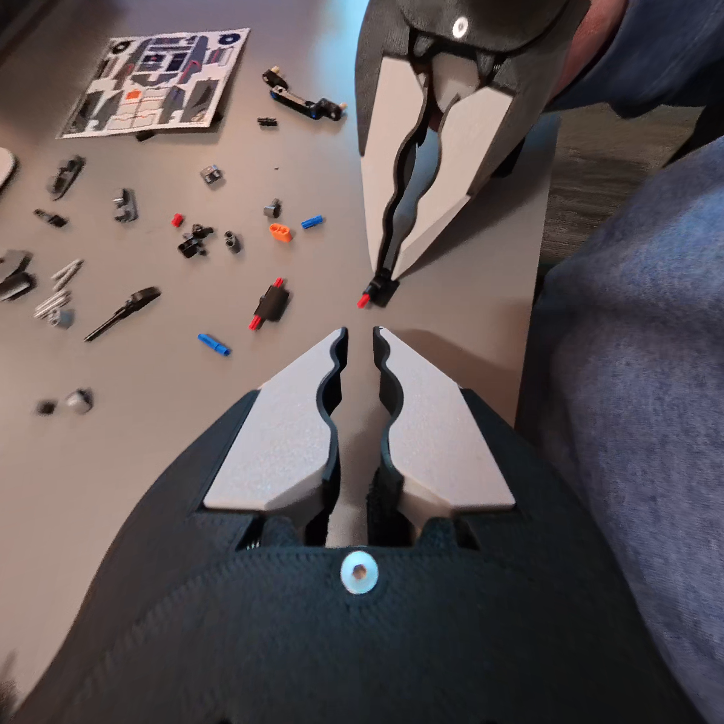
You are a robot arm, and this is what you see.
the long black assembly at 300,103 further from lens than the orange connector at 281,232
yes
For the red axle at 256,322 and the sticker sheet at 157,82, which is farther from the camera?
the sticker sheet
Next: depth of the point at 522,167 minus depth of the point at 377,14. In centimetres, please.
8.5 cm
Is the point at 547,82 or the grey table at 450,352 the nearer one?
the point at 547,82
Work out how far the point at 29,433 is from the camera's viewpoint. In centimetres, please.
19.7 cm
